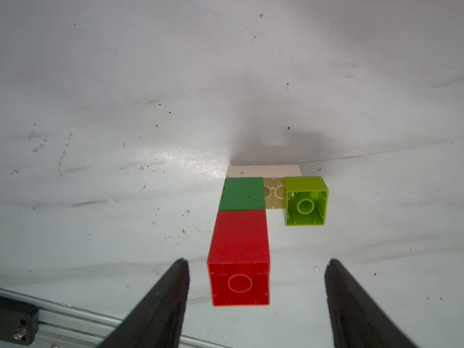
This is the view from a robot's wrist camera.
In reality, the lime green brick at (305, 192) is 3 cm wide.
